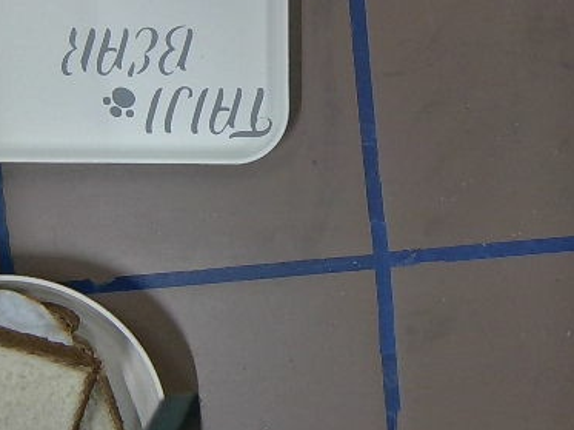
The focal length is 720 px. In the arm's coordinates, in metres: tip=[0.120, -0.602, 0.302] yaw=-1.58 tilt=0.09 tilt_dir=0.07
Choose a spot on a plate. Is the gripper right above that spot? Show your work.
Plate: at (134, 382)
Spot straight below the gripper: (385, 226)
Gap right in the picture ≈ -0.169 m
Gap up in the picture ≈ -0.103 m
Picture right, in the arm's axes = (cos(yaw), sin(yaw)) = (cos(-1.58), sin(-1.58)) = (-0.009, -1.000)
Picture up, in the arm's axes = (-sin(yaw), cos(yaw)) = (1.000, -0.009)
Move = gap right · picture right + gap up · picture up = -0.169 · (-0.009, -1.000) + (-0.103) · (1.000, -0.009) = (-0.101, 0.170) m
Goal = tip + move = (0.120, -0.602) + (-0.101, 0.170) = (0.019, -0.432) m
Distance to move = √((-0.101)² + 0.170²) = 0.198 m
Lined up (within 0.02 m)? 0.198 ≥ 0.02, so no
